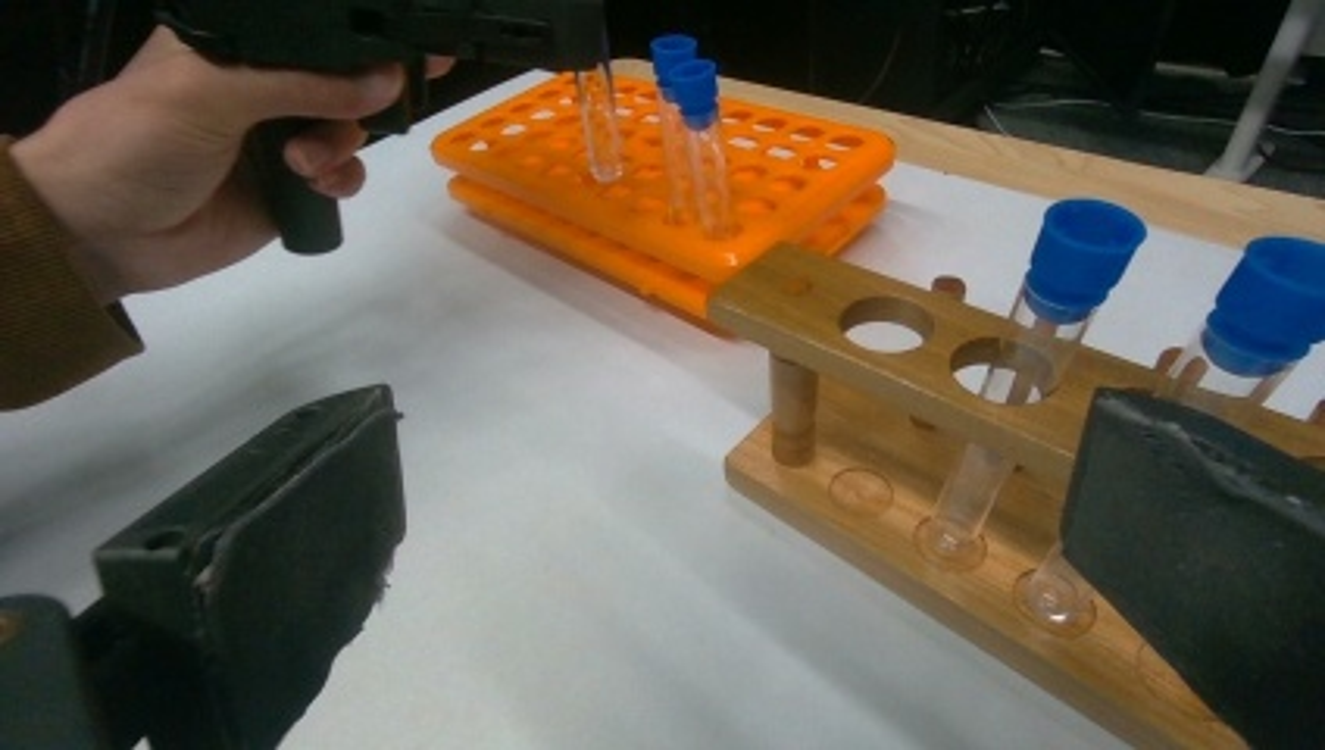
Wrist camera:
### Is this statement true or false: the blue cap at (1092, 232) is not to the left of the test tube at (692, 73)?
True.

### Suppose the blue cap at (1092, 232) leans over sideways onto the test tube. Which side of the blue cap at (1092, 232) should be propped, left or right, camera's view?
Left.

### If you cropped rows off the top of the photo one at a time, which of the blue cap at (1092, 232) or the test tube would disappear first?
The test tube.

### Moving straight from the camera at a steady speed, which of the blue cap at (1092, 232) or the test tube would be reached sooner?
The blue cap.

